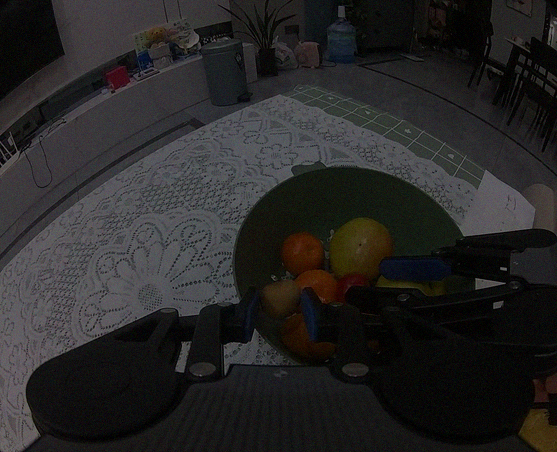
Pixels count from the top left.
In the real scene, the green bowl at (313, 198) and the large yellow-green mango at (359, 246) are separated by 2.8 in, point to point.
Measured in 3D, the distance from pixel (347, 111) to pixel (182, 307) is 18.9 in.
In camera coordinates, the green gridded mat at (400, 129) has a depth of 17.4 in.
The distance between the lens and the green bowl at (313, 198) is 10.1 in.
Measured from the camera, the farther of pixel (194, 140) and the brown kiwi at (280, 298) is pixel (194, 140).
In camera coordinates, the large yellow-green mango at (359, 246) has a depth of 8.6 in.
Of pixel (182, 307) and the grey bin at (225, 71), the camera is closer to pixel (182, 307).
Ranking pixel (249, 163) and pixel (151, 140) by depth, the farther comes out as pixel (151, 140).
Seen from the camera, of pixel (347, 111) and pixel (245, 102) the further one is pixel (245, 102).
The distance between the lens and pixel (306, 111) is 19.4 in.
